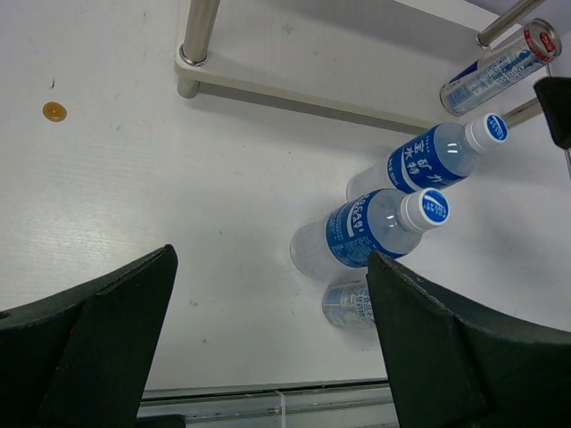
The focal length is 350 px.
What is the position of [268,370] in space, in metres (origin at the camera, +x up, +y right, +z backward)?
(-0.172, -0.017, -0.388)

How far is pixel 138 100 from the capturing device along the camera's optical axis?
409mm

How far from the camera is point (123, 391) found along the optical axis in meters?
0.104

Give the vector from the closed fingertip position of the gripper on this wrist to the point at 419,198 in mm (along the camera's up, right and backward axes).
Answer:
(31, 104, -103)

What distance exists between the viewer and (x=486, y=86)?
0.452 m

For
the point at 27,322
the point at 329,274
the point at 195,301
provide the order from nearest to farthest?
1. the point at 27,322
2. the point at 195,301
3. the point at 329,274

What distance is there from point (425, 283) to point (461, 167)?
0.891ft

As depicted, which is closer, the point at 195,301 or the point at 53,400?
the point at 53,400

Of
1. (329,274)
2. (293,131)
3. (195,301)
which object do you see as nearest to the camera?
(195,301)

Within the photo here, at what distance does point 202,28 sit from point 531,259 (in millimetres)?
613

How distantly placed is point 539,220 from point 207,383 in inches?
24.29

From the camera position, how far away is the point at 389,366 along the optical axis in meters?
0.118

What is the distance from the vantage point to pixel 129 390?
108mm

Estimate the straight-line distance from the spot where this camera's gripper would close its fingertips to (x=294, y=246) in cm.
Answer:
27.1

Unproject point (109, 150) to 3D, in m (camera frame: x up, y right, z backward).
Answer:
(0.073, -0.193, -0.383)

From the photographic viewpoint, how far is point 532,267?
0.581 m

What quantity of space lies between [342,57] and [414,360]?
43.4cm

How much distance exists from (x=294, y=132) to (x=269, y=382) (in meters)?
0.313

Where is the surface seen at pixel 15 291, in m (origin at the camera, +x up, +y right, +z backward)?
(-0.070, -0.251, -0.323)

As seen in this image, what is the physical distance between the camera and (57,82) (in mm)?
381

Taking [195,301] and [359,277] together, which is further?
[359,277]

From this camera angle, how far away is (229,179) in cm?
42.6

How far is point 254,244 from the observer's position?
16.43 inches

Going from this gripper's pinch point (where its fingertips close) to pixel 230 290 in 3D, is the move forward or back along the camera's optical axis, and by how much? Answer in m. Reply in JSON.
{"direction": "forward", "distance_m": 0.245}

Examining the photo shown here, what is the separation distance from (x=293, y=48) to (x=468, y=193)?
36.6 centimetres

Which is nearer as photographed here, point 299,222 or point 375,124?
point 299,222

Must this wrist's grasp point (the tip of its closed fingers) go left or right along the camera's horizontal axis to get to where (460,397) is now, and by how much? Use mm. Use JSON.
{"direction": "right", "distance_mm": 42}
